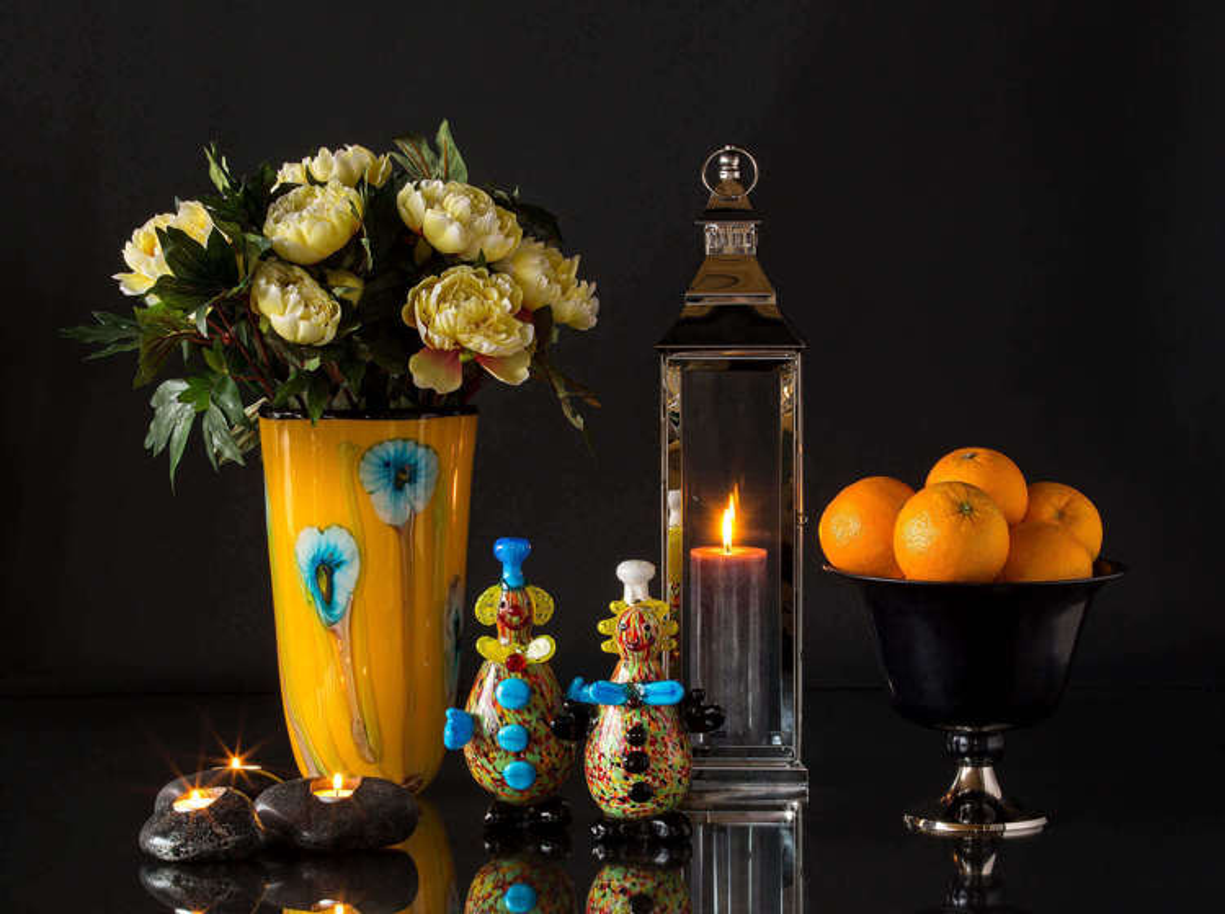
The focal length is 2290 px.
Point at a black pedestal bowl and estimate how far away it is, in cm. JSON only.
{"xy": [979, 678], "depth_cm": 161.6}
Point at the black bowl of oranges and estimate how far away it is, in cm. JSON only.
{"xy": [971, 611], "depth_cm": 160.2}
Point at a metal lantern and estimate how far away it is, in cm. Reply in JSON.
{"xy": [735, 498], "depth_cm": 177.0}
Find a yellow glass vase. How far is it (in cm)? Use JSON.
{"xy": [368, 583], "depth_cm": 172.8}
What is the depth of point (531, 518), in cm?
211.1
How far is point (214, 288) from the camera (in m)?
1.658
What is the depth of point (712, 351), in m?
1.739
